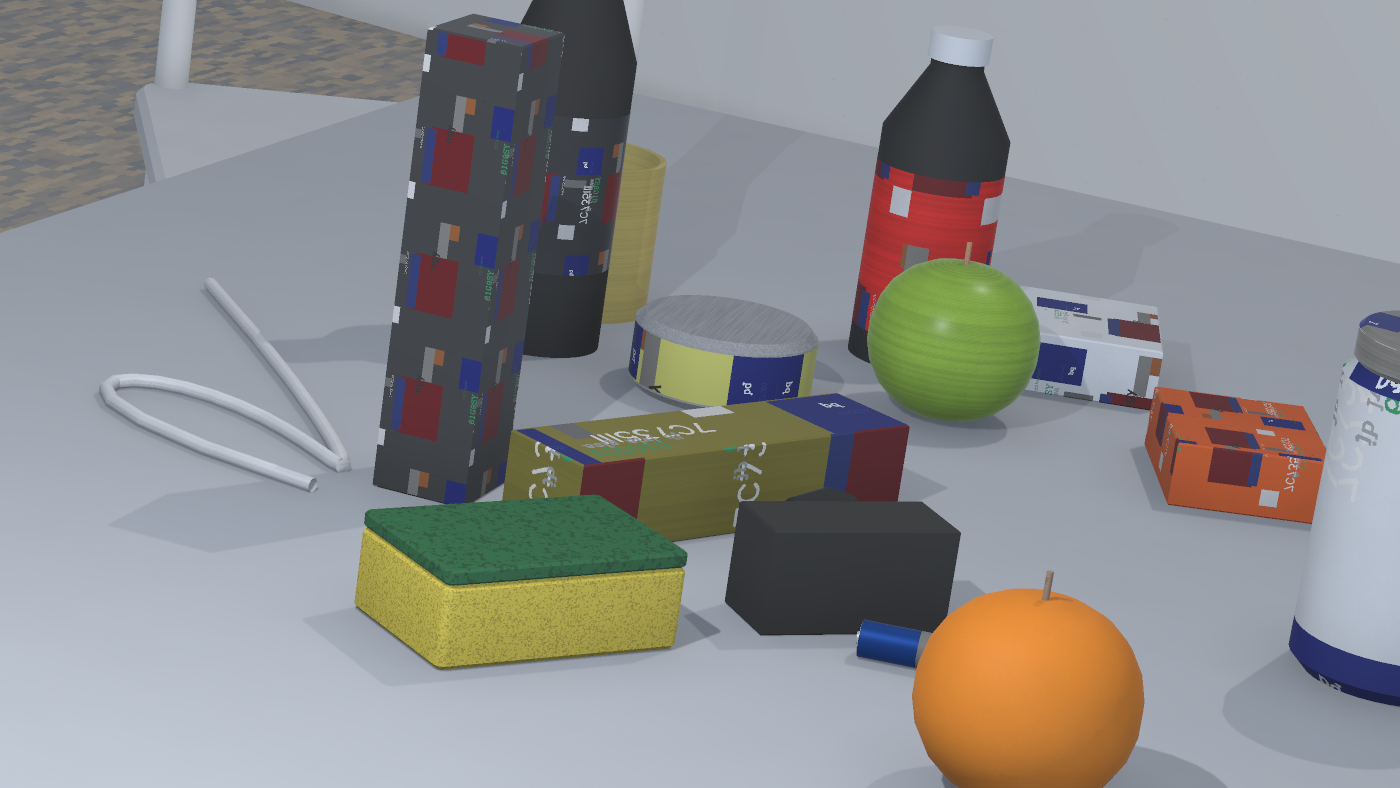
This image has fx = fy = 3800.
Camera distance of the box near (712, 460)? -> The depth is 5.1 feet.
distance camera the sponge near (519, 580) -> Approximately 4.5 feet.
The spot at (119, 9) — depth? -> Looks like 18.7 feet.
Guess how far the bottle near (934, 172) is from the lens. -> 5.9 feet, roughly.
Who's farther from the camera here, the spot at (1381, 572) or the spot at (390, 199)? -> The spot at (390, 199) lies farther out.
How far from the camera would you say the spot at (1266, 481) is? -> Depth: 5.5 feet.
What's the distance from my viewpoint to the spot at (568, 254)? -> I'd say 5.8 feet.
